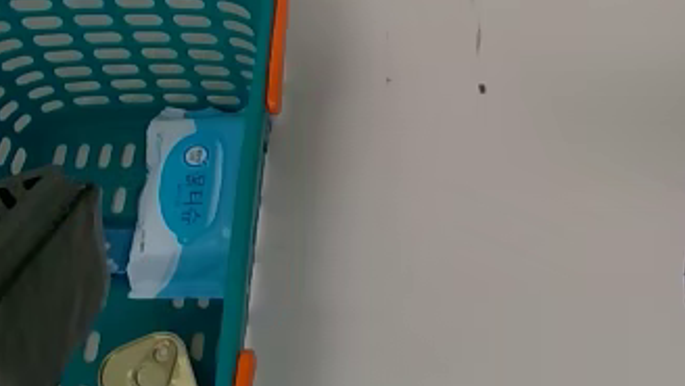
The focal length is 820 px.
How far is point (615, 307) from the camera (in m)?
0.443
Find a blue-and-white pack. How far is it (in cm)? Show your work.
Location: (186, 211)
Edge pixels: (174, 297), (196, 111)
Size in the image = sqrt((196 - 174)**2 + (297 - 111)**2) = 187 px
True size ~ 13.3 cm
Distance from the camera = focal length * true size / size in the image = 820 * 13.3 / 187 = 58.3 cm
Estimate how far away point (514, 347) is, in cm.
43.4
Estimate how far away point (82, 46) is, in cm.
57.2
